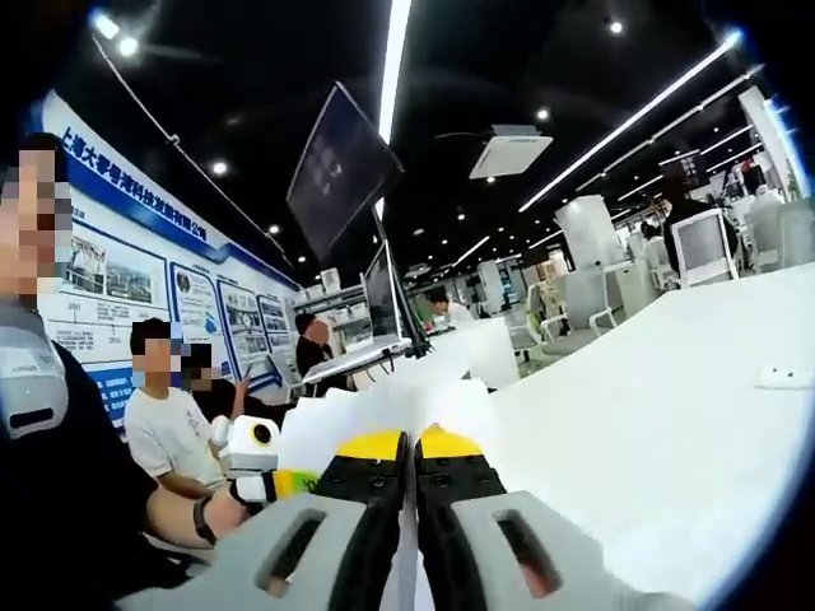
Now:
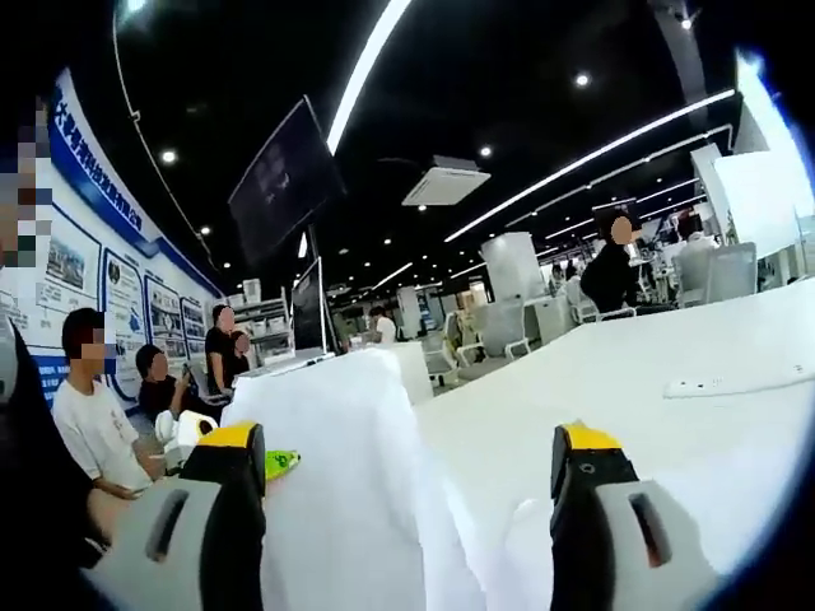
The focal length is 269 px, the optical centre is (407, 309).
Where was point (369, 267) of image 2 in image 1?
[447, 245]
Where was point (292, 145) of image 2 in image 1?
[337, 134]
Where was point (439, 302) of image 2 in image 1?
[521, 274]
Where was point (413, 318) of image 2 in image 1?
[496, 292]
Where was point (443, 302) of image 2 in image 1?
[524, 274]
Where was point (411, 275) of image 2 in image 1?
[490, 249]
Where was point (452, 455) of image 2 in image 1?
[528, 455]
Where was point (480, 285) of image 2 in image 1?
[559, 254]
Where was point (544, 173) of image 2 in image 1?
[606, 131]
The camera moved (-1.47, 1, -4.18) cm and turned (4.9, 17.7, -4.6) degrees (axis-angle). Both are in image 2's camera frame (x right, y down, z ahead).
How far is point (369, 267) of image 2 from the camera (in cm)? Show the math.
Match in image 1: (447, 245)
Lens distortion: small
With the camera's turn undone = (447, 245) rotated by (-4.9, -17.7, 4.6) degrees = (367, 269)
Disparity in x = 367 - 369 = -2 px, too small to triangulate
Depth: about 501.7 cm
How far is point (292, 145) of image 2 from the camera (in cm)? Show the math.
Match in image 1: (337, 134)
Lens distortion: too large to triangulate
Depth: about 60.8 cm
